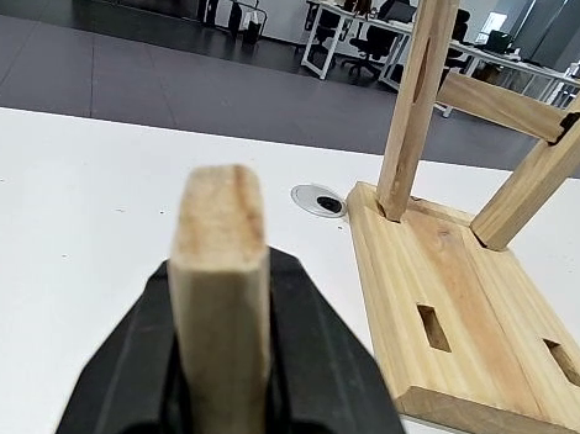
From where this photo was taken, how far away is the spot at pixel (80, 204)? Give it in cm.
28.4 centimeters.
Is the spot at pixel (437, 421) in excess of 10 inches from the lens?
No.
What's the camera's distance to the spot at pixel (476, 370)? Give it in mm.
221 millimeters.
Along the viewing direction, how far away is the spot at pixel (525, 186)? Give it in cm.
35.6 centimeters.
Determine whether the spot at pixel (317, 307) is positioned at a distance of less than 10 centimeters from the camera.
Yes.
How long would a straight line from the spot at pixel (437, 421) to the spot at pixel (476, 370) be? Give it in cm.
3.9 centimeters.
